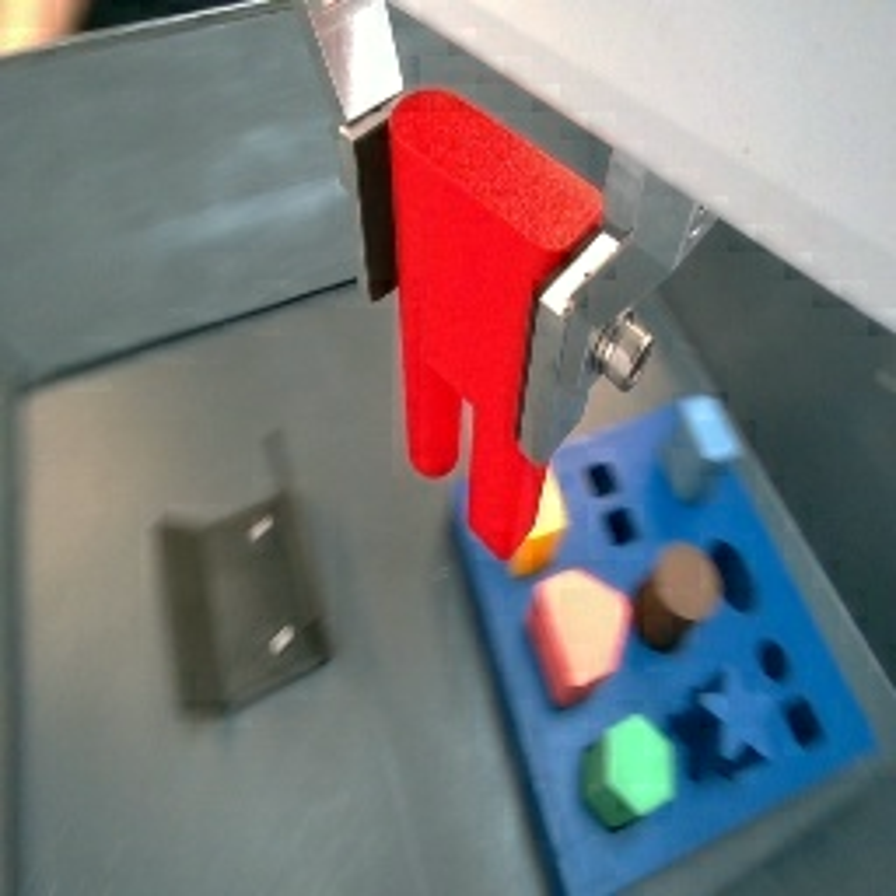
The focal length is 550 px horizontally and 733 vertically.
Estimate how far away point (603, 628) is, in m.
0.337
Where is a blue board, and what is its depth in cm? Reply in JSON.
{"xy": [764, 642], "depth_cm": 39.2}
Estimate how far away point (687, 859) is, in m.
0.376
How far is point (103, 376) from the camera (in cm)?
52.2
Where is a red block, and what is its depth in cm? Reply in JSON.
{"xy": [484, 215], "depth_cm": 11.5}
